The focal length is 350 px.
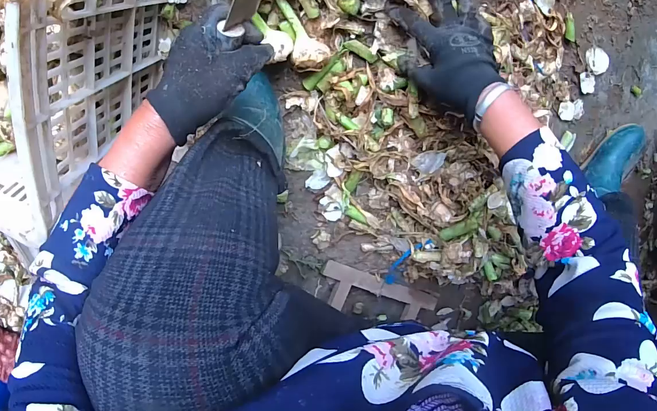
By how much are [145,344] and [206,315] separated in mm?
40

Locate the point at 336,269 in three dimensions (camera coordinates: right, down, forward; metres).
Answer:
(0.015, 0.115, 0.632)

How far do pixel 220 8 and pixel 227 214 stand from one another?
17.2 cm

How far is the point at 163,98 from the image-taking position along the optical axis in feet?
0.814

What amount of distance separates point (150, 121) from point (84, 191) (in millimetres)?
83

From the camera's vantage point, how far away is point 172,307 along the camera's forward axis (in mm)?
176

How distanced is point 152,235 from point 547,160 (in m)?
0.332

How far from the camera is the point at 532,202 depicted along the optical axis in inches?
11.34

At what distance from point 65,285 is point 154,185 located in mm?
118

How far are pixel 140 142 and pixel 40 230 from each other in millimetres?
140

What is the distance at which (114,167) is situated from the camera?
24.0cm

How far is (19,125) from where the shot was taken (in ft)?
0.611

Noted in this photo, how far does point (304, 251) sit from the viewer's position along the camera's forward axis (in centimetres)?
63.1

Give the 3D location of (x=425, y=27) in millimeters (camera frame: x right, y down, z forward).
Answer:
(113, -190, 343)

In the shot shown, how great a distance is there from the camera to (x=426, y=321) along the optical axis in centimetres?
74.4

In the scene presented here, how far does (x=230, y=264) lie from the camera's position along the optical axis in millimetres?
218

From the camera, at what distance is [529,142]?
29.0 centimetres

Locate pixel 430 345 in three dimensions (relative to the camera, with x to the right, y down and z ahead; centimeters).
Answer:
(7.8, 10.4, 24.1)
